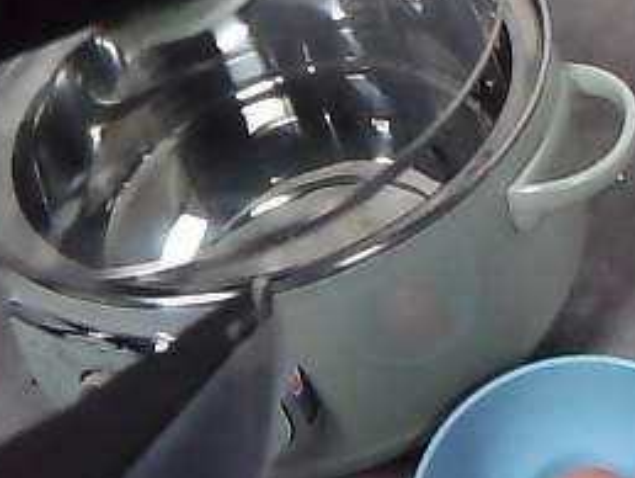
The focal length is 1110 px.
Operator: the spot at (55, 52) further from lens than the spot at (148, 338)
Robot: yes
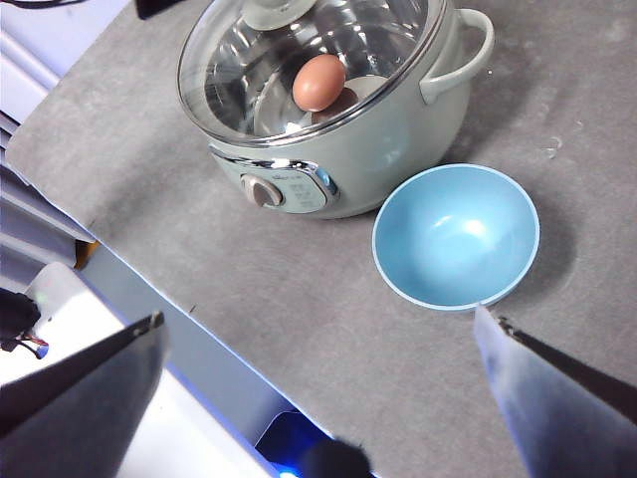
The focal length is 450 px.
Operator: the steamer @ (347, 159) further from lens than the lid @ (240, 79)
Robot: no
